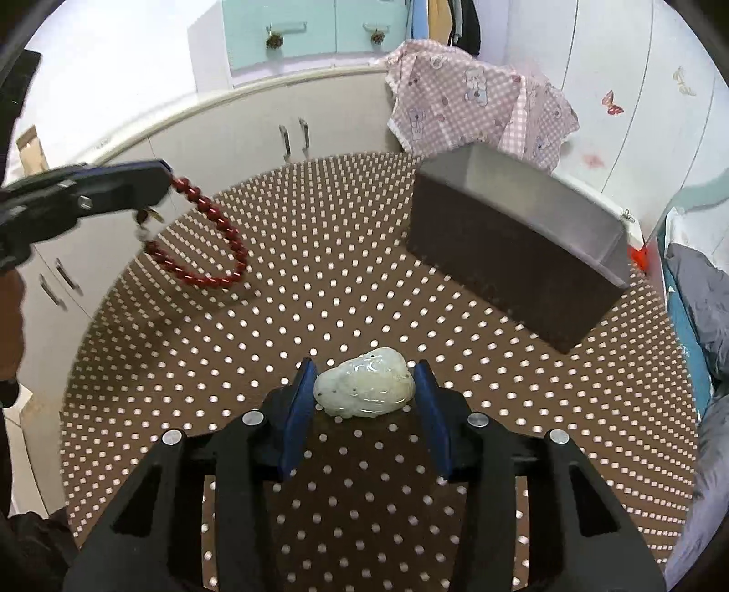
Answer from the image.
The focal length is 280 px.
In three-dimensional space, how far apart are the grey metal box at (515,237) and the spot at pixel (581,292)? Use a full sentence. The straight-line distance between the grey metal box at (515,237) and the spot at pixel (581,292) is 4.9cm.
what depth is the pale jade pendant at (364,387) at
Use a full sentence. From the lens, the pale jade pendant at (364,387) is about 11.4cm away.
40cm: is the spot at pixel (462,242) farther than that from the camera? no
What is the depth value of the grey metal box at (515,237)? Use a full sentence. Measured from the camera, the grey metal box at (515,237) is 13.3cm away.
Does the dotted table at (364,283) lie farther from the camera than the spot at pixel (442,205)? yes
